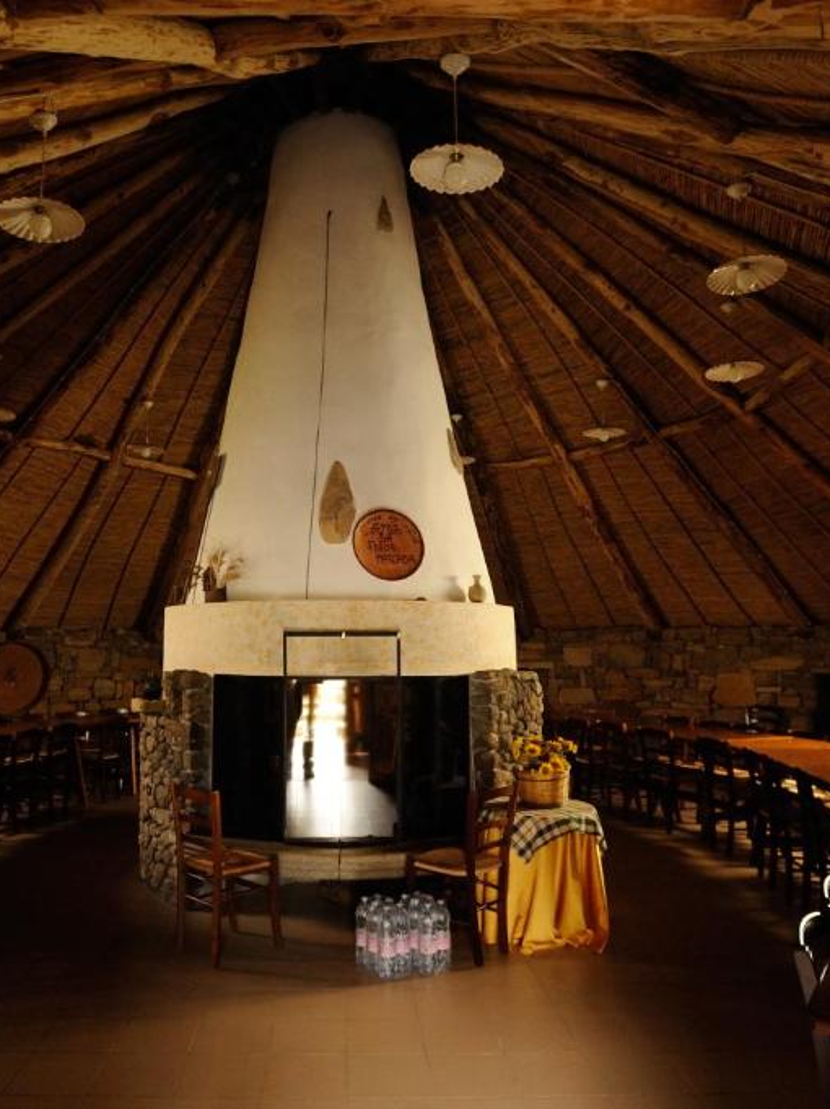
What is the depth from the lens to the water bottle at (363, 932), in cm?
464.8
